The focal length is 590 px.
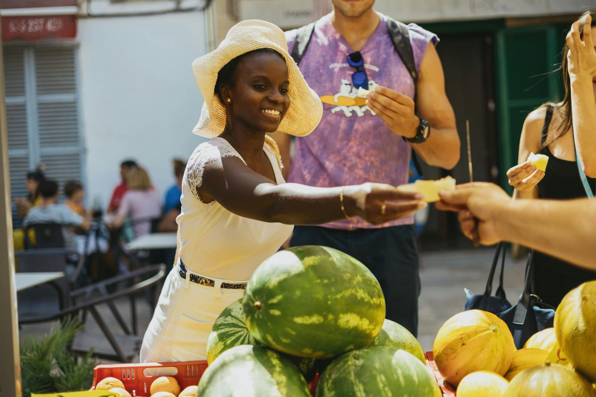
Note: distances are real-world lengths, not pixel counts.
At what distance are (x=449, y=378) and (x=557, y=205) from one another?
2.30 ft

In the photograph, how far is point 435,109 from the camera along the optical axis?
2400mm

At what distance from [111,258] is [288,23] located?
4.26 metres

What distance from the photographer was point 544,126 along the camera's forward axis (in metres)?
2.38

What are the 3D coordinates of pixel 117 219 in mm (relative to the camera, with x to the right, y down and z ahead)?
(-2499, 297, 8117)

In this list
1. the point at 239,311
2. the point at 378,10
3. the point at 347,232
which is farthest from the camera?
the point at 378,10

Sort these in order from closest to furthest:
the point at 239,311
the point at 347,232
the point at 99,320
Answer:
the point at 239,311 → the point at 347,232 → the point at 99,320

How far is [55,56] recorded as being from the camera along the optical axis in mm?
9359

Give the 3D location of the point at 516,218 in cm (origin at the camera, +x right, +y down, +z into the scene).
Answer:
(39, 4, 105)

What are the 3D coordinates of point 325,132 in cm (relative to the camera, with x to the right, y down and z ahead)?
(12, -28, 244)

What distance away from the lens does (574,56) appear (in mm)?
1967

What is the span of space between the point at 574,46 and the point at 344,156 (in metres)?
0.93

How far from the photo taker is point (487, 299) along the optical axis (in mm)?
2062

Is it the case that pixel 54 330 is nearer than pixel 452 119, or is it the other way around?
pixel 452 119

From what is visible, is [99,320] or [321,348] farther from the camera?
[99,320]

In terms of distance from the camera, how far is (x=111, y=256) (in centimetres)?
795

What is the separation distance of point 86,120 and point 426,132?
329 inches

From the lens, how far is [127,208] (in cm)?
834

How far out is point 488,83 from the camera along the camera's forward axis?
9742 mm

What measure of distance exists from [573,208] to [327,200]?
1.50 feet

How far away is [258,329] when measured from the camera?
1.27 meters

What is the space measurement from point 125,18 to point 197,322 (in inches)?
338

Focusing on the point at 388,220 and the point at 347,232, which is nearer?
the point at 388,220
